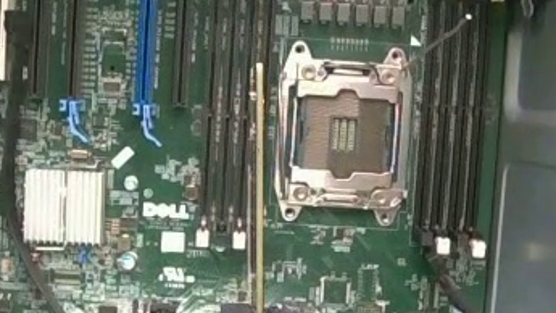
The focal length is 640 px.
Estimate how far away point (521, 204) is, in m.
0.345
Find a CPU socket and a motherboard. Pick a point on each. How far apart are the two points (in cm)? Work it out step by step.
CPU socket: at (342, 107), depth: about 36.6 cm
Motherboard: at (332, 8), depth: about 36.4 cm
Offset in the image plane: about 5.7 cm
Depth offset = 36.6 - 36.4 = 0.2 cm
Straight-line distance = sqrt(offset in the image plane^2 + depth offset^2) = sqrt(5.7^2 + 0.2^2) = 5.7 cm
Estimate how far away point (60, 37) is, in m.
0.365
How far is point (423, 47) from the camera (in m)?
0.368
